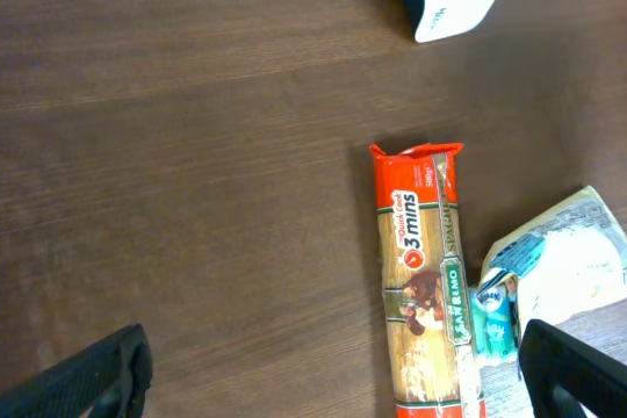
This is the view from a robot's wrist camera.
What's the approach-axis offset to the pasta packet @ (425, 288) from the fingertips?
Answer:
About 214 mm.
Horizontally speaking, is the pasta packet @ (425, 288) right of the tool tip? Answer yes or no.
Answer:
Yes.
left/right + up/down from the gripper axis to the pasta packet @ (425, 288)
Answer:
82 mm to the right / 149 mm down.
